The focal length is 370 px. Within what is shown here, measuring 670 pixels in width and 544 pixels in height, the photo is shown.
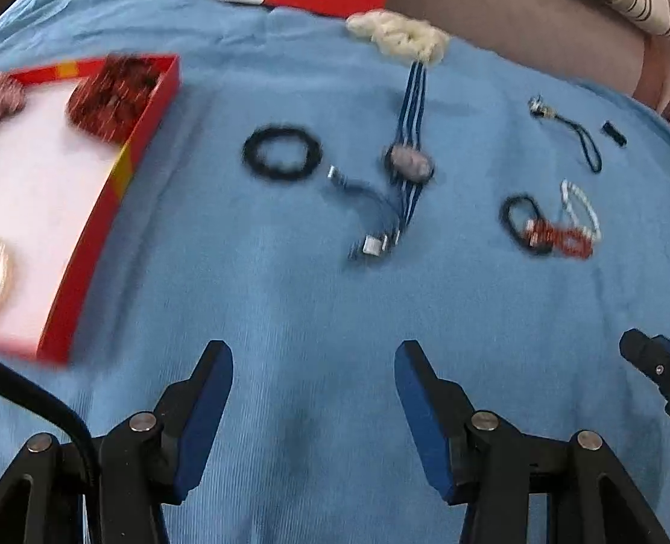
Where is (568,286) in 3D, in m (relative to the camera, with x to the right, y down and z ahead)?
(0.178, 0.013, 0.242)

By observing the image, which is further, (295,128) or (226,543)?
(295,128)

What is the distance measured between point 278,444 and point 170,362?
6.5 centimetres

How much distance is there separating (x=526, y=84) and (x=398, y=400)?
0.48 meters

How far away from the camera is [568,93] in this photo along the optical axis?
1.500 ft

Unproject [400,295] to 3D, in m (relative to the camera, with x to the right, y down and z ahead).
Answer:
(0.037, 0.014, 0.210)

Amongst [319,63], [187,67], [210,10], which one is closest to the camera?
[187,67]

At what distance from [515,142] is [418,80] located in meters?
0.12

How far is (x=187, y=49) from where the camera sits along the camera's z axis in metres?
0.32

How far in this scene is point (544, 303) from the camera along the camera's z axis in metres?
0.23

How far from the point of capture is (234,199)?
0.23 meters

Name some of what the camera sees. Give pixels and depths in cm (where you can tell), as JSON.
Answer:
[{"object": "black bead bracelet", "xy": [282, 152]}, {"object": "blue cloth", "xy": [294, 308], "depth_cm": 19.3}, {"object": "red tray", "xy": [110, 218], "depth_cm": 19.2}, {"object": "blue striped band", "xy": [412, 151]}]

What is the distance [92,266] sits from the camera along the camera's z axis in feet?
0.57

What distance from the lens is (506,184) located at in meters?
0.29

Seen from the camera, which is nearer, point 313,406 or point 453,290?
point 313,406

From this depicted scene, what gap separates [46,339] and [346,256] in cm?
16.9

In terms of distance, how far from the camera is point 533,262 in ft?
0.81

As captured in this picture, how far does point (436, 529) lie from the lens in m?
0.14
